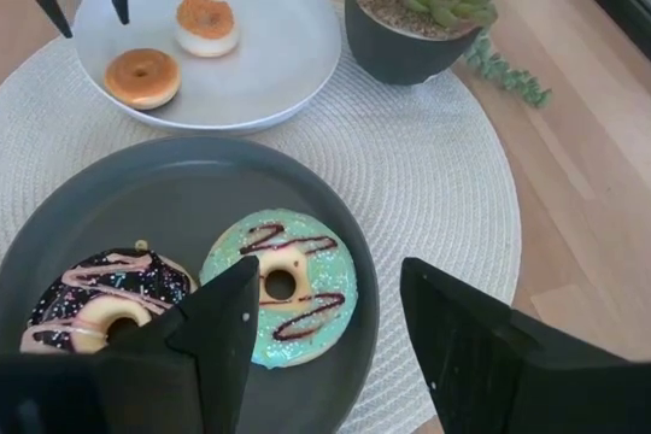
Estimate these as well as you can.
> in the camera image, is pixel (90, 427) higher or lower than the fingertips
lower
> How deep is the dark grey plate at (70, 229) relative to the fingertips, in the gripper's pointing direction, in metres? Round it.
0.11 metres
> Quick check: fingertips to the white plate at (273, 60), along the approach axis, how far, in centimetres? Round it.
24 centimetres
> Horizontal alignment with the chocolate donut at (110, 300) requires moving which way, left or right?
left
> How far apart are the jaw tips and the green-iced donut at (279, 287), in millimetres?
105 millimetres
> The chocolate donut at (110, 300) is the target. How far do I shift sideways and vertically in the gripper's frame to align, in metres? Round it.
0.10 metres left / 0.05 metres down
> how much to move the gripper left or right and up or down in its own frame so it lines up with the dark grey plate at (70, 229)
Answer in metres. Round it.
0.14 metres left / 0.03 metres down
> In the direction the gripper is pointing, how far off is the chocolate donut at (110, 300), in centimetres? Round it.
6 centimetres
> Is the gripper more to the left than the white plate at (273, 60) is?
no
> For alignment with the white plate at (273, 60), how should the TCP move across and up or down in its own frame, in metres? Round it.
0.03 metres left / 0.06 metres up
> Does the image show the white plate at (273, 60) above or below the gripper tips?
above
